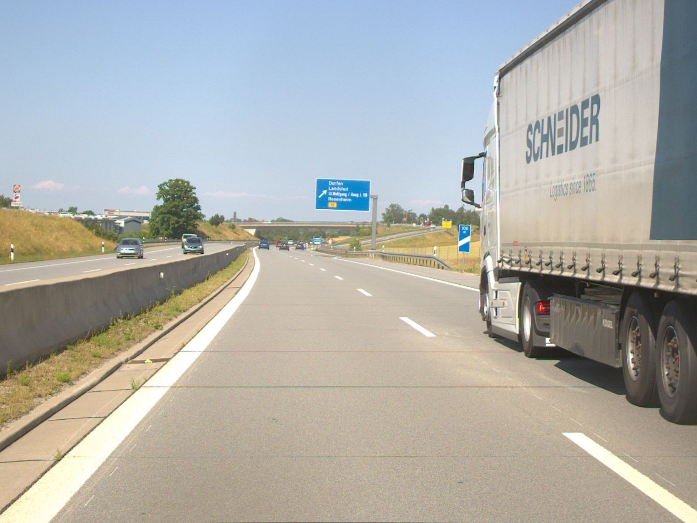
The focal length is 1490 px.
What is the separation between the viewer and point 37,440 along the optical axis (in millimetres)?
11678

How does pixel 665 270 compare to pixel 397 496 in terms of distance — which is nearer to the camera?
pixel 397 496

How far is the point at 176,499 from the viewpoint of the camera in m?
8.81

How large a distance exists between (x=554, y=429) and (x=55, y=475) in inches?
172

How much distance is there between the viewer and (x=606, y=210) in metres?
15.2

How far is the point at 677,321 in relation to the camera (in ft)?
41.4

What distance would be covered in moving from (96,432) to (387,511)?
162 inches

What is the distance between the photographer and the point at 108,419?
12.8 metres

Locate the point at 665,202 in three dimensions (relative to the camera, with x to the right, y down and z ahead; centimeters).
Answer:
(271, -50, 1280)

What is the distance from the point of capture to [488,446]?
11.1 meters

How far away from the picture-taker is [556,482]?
9576 millimetres

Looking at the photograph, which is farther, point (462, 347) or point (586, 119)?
point (462, 347)

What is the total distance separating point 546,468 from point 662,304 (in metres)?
4.66

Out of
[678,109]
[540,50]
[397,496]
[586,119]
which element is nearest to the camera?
[397,496]

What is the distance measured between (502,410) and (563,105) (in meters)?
5.23

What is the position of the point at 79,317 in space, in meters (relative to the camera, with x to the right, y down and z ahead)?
(-3.71, 0.77, 20.51)

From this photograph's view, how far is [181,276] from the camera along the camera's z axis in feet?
123

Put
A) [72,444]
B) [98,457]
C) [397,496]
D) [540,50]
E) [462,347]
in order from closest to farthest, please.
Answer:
[397,496]
[98,457]
[72,444]
[540,50]
[462,347]

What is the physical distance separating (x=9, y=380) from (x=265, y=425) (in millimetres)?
3668

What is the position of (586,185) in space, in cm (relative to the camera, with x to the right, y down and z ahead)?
(259, -83, 1628)

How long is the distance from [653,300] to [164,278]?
2007 centimetres

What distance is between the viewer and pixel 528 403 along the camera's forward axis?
14015mm
